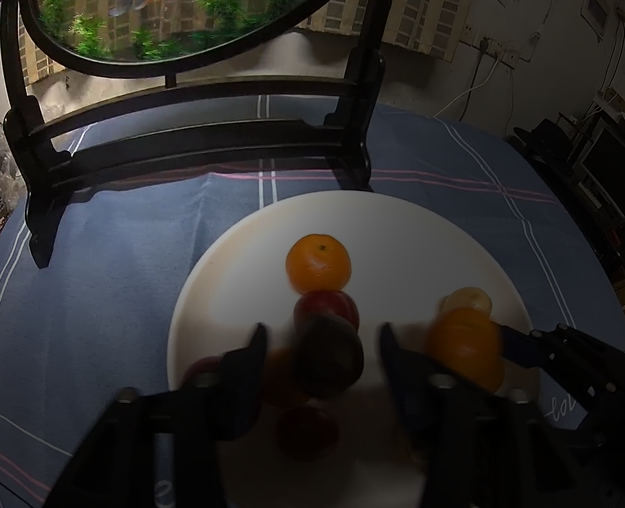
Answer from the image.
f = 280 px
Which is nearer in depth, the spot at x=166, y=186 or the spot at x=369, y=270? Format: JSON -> {"value": "spot at x=369, y=270"}
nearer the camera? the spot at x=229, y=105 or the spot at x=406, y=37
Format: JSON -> {"value": "spot at x=229, y=105"}
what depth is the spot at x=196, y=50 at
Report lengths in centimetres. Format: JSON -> {"value_cm": 15.9}
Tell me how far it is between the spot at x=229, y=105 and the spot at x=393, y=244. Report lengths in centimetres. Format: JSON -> {"value_cm": 32.4}
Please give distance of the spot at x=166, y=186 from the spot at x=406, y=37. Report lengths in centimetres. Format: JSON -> {"value_cm": 71.2}
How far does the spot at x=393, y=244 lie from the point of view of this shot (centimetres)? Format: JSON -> {"value_cm": 22.1}
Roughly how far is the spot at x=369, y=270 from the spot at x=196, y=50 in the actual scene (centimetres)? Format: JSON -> {"value_cm": 22.8}
